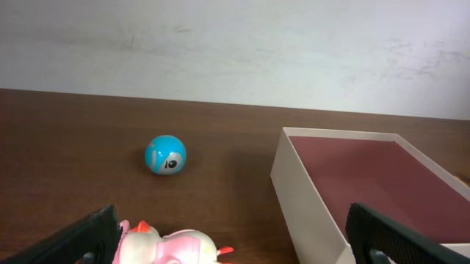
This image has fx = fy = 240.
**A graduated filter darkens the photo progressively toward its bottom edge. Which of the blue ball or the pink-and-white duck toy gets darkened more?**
the pink-and-white duck toy

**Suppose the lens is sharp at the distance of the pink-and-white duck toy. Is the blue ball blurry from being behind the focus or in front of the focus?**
behind the focus

